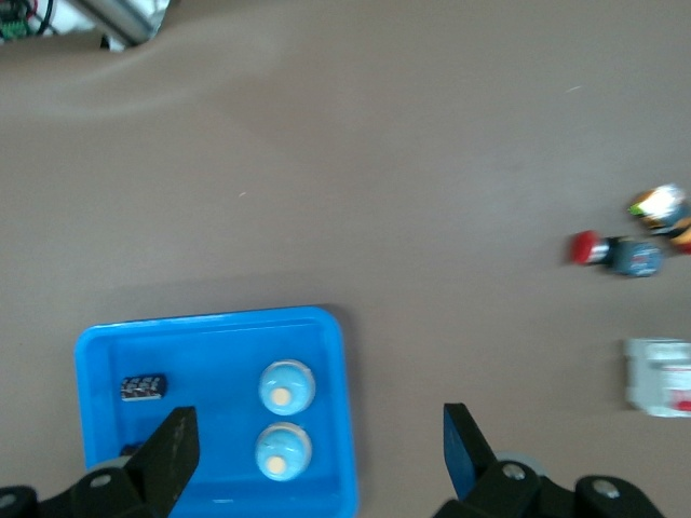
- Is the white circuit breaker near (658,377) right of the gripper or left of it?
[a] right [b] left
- [a]
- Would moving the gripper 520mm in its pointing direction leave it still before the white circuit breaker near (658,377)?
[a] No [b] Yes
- [a]
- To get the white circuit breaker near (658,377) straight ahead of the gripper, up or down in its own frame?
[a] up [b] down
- [b]
